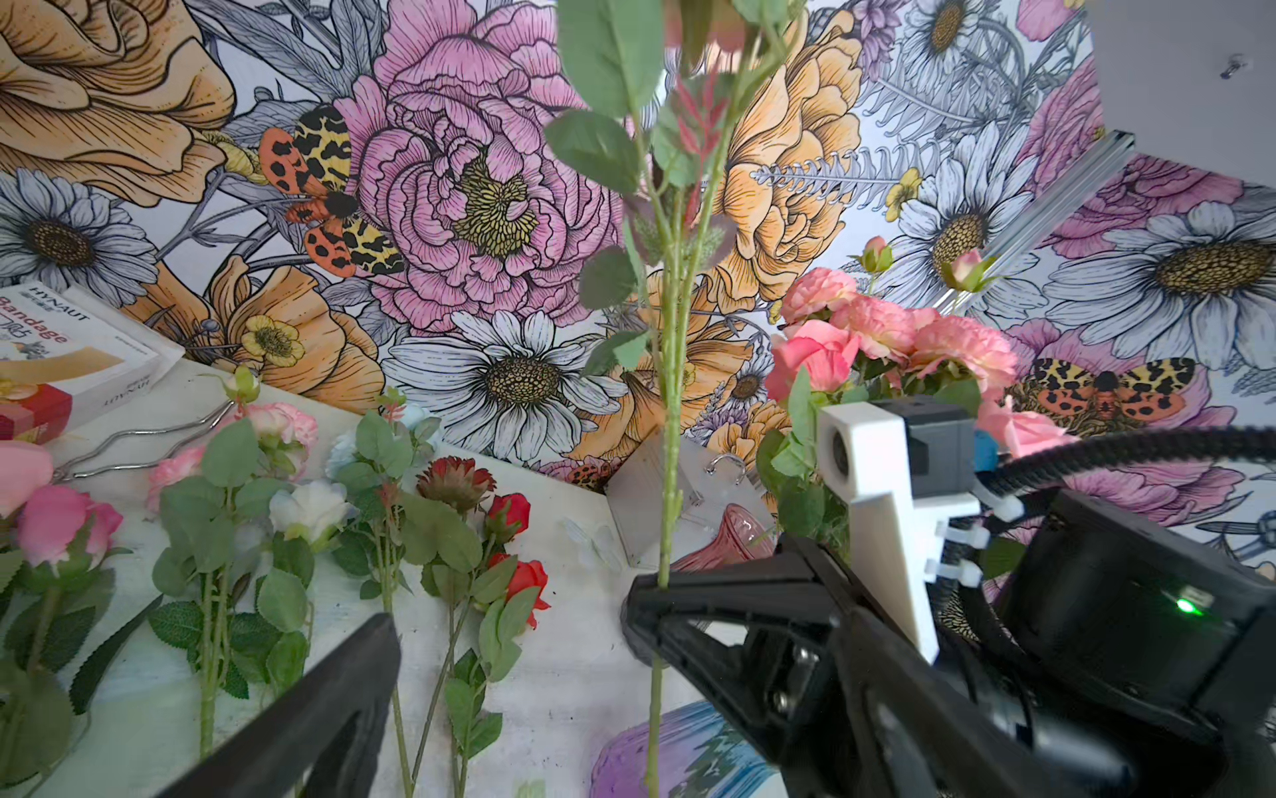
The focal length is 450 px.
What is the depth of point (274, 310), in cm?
48.1
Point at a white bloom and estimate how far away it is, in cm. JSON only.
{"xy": [502, 384], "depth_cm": 63.3}
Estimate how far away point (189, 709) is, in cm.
29.7
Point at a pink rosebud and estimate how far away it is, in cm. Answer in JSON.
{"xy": [1025, 433], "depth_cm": 28.8}
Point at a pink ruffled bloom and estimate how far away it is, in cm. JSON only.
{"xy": [821, 350], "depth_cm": 36.7}
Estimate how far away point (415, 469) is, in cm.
54.5
